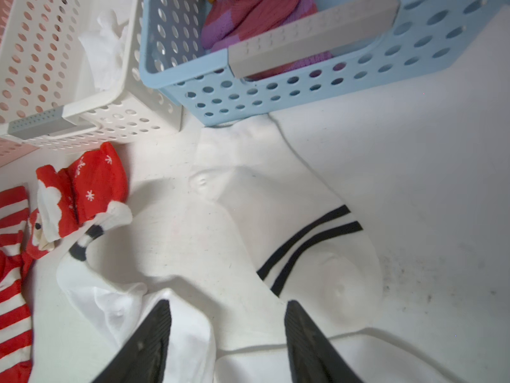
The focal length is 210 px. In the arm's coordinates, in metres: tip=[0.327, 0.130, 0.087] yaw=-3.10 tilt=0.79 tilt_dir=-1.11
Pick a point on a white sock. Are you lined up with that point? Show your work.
White sock: pixel (251, 174)
Spot straight below the gripper: (264, 285)
Offset right in the picture ≈ -0.009 m
Offset up in the picture ≈ 0.083 m
Picture right, in the arm's axes = (cos(yaw), sin(yaw)) = (cos(-3.10), sin(-3.10)) = (-0.999, -0.042)
Picture up, in the arm's axes = (-sin(yaw), cos(yaw)) = (0.042, -0.999)
Move = offset right × picture right + offset up × picture up = -0.009 × (-0.999, -0.042) + 0.083 × (0.042, -0.999) = (0.012, -0.083) m
New position = tip + move = (0.327, 0.130) + (0.012, -0.083) = (0.339, 0.047) m
Distance to move = √(0.012² + (-0.083)²) = 0.084 m
Lined up (within 0.02 m)? 0.084 ≥ 0.02, so no
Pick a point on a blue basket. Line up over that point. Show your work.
Blue basket: pixel (435, 28)
Spot straight below the gripper: (264, 285)
Offset right in the picture ≈ 0.107 m
Offset up in the picture ≈ 0.133 m
Picture right, in the arm's axes = (cos(yaw), sin(yaw)) = (cos(-3.10), sin(-3.10)) = (-0.999, -0.042)
Picture up, in the arm's axes = (-sin(yaw), cos(yaw)) = (0.042, -0.999)
Move = offset right × picture right + offset up × picture up = 0.107 × (-0.999, -0.042) + 0.133 × (0.042, -0.999) = (-0.101, -0.137) m
New position = tip + move = (0.327, 0.130) + (-0.101, -0.137) = (0.226, -0.007) m
Distance to move = √((-0.101)² + (-0.137)²) = 0.170 m
Already lined up (within 0.02 m)? 0.170 ≥ 0.02, so no
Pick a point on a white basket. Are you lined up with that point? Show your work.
White basket: pixel (42, 77)
Spot straight below the gripper: (264, 285)
Offset right in the picture ≈ -0.273 m
Offset up in the picture ≈ 0.223 m
Picture right, in the arm's axes = (cos(yaw), sin(yaw)) = (cos(-3.10), sin(-3.10)) = (-0.999, -0.042)
Picture up, in the arm's axes = (-sin(yaw), cos(yaw)) = (0.042, -0.999)
Move = offset right × picture right + offset up × picture up = -0.273 × (-0.999, -0.042) + 0.223 × (0.042, -0.999) = (0.282, -0.211) m
New position = tip + move = (0.327, 0.130) + (0.282, -0.211) = (0.609, -0.081) m
Distance to move = √(0.282² + (-0.211)²) = 0.352 m
Lined up (within 0.02 m)? 0.352 ≥ 0.02, so no
